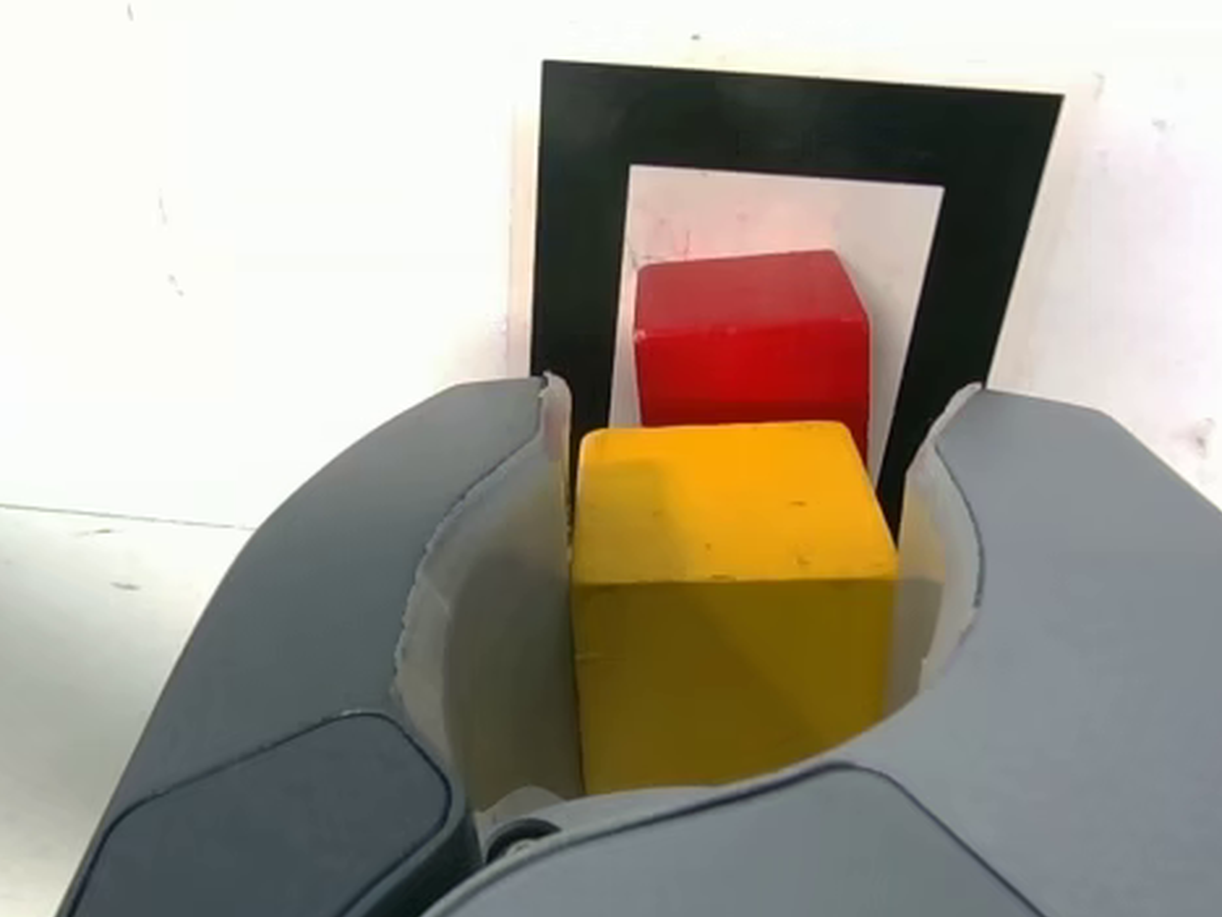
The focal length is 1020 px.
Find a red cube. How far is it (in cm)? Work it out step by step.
Location: (758, 338)
Endpoints: (635, 355), (868, 355)
Size in the image = 868 - 635 = 233 px
True size ≈ 4.0 cm
Distance from the camera = focal length × true size / size in the image = 1020 × 4.0 / 233 = 17.5 cm
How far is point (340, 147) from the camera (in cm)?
20.2
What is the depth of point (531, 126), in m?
0.197
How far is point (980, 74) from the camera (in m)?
0.187
